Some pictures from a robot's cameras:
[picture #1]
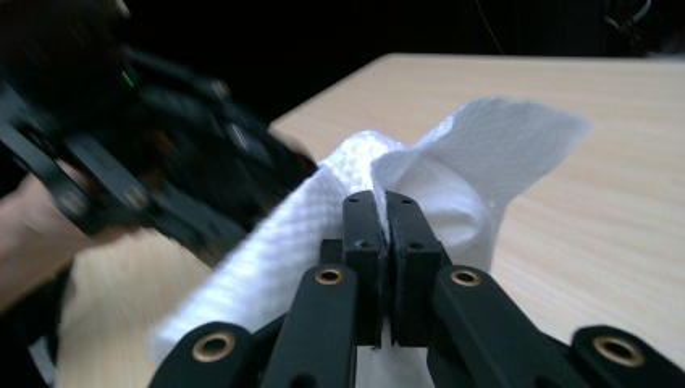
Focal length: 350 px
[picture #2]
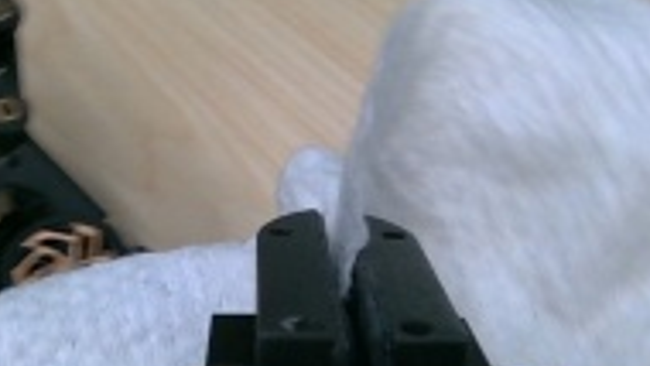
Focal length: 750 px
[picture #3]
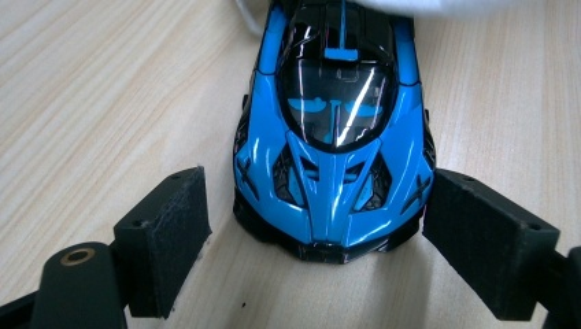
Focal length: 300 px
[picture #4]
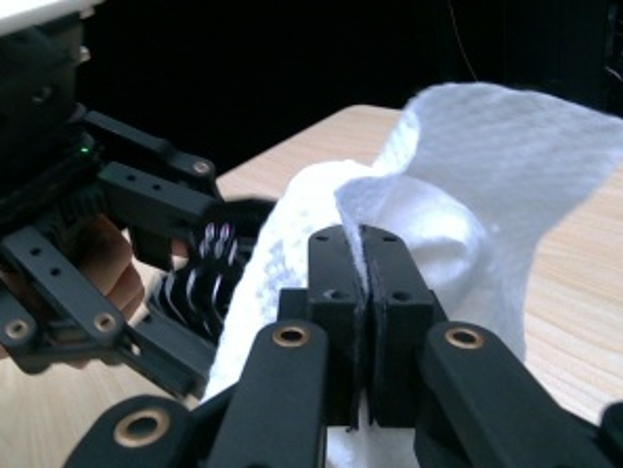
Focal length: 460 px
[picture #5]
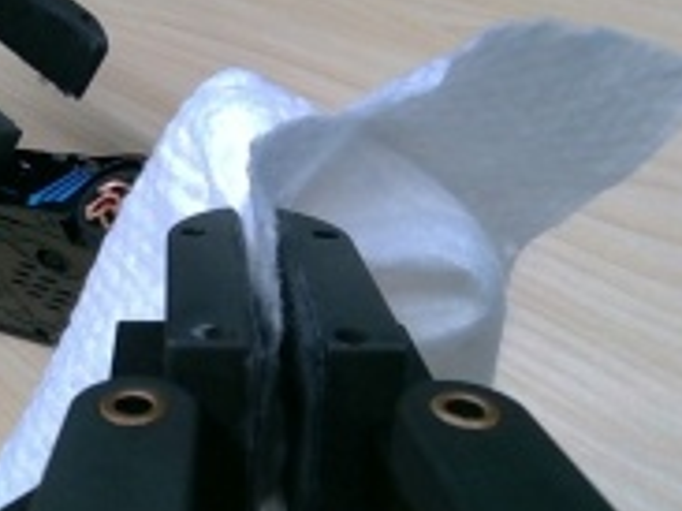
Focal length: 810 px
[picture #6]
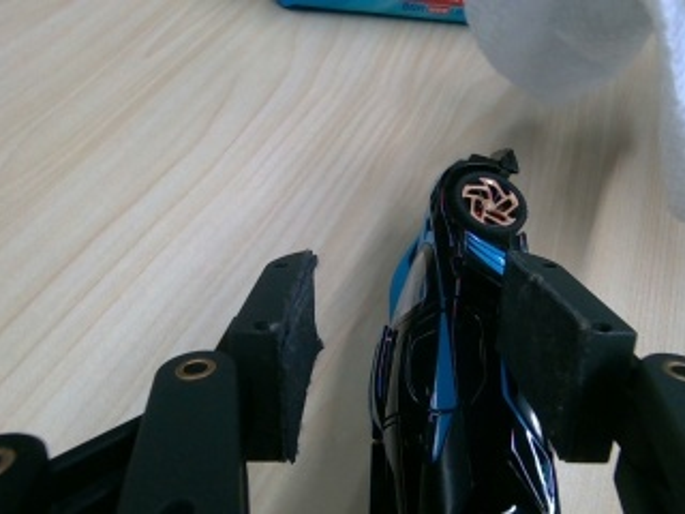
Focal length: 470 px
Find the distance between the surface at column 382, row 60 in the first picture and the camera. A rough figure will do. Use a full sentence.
From where the picture was taken, the surface at column 382, row 60 in the first picture is about 66 centimetres away.
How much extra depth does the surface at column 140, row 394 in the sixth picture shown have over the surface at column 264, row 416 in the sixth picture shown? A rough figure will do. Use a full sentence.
The camera's distance to the surface at column 140, row 394 in the sixth picture shown is greater than its distance to the surface at column 264, row 416 in the sixth picture shown by 9 centimetres.
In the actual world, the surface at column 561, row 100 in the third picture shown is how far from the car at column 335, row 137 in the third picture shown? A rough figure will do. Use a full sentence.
The estimated distance from the car at column 335, row 137 in the third picture shown to the surface at column 561, row 100 in the third picture shown is 12 centimetres.
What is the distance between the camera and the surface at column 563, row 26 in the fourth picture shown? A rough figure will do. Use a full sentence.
The distance from the camera to the surface at column 563, row 26 in the fourth picture shown comes out to 133 centimetres.
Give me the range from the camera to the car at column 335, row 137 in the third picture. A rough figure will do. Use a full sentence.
The camera sees the car at column 335, row 137 in the third picture at a depth of 10 centimetres.
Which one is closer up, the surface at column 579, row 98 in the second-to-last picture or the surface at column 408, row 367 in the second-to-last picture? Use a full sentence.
Checking the surface at column 579, row 98 in the second-to-last picture against the surface at column 408, row 367 in the second-to-last picture, the one with less depth is the surface at column 408, row 367 in the second-to-last picture.
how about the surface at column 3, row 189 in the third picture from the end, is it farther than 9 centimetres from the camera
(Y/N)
Y
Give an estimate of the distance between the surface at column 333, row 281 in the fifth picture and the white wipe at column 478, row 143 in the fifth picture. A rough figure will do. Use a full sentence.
A straight line from the surface at column 333, row 281 in the fifth picture to the white wipe at column 478, row 143 in the fifth picture would be 6 centimetres long.
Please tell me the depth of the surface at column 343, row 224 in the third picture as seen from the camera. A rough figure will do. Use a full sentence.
The estimated depth of the surface at column 343, row 224 in the third picture from the camera is 9 centimetres.
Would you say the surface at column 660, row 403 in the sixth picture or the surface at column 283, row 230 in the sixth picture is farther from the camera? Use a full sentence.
For the surface at column 660, row 403 in the sixth picture versus the surface at column 283, row 230 in the sixth picture, the deeper object is the surface at column 283, row 230 in the sixth picture.
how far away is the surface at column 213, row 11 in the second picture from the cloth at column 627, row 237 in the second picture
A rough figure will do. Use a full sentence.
Measured point to point, the cloth at column 627, row 237 in the second picture and the surface at column 213, row 11 in the second picture are 18 centimetres apart.
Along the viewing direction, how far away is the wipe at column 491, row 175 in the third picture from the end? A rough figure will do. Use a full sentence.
Measured from the camera, the wipe at column 491, row 175 in the third picture from the end is 12 centimetres away.
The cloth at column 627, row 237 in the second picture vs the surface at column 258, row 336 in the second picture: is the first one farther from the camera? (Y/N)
Y
